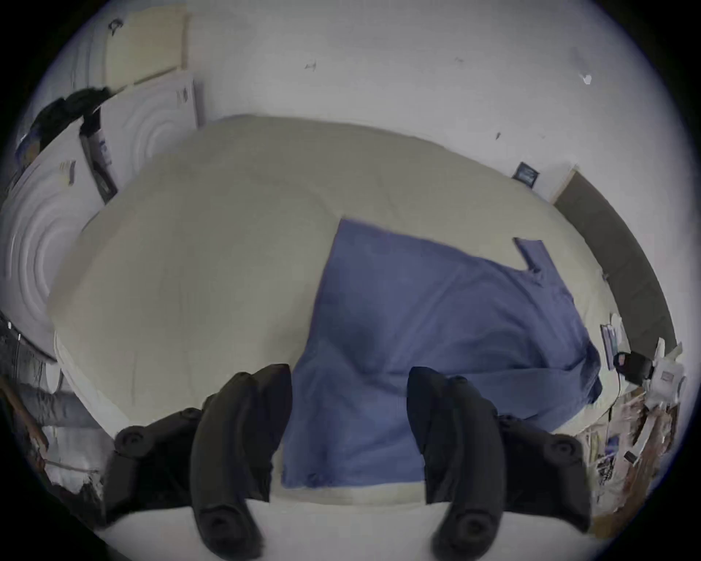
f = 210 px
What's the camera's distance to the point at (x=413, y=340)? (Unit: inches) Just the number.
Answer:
9.5
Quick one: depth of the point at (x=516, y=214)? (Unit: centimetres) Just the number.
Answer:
53.4
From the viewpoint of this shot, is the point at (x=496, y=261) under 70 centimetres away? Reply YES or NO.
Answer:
YES
